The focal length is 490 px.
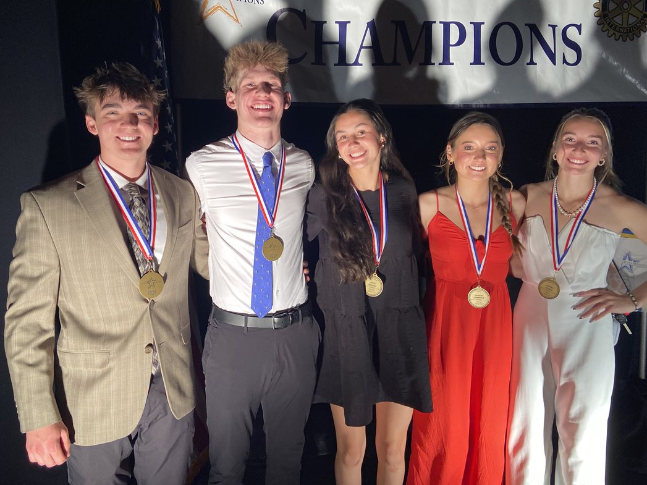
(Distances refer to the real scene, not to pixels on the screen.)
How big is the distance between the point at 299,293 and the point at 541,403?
1455mm

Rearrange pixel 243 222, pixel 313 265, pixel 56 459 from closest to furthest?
pixel 56 459 < pixel 243 222 < pixel 313 265

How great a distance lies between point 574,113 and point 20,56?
2977 millimetres

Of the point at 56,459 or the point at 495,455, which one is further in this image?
the point at 495,455

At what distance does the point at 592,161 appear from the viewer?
9.00 feet

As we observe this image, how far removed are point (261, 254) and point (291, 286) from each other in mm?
244

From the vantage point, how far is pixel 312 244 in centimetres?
360

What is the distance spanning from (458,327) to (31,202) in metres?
2.14

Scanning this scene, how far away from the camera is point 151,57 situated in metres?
2.71

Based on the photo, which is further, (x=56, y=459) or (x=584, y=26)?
(x=584, y=26)

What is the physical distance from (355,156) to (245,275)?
83 centimetres

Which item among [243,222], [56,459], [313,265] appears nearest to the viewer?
[56,459]

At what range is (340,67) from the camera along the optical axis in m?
3.37

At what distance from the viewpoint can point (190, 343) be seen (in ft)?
7.99

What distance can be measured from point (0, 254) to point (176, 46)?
1.70 meters

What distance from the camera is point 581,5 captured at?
358cm

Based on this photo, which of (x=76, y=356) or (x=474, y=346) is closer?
(x=76, y=356)

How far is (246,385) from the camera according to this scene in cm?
241

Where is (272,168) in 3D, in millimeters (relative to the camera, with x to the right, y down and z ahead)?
(-267, -385, 2503)

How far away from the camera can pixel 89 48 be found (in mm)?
2564

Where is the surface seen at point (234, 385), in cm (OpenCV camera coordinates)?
(-44, 70, 239)

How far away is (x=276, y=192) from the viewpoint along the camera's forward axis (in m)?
2.47

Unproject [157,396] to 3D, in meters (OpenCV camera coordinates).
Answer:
(-0.74, 0.69, 2.18)
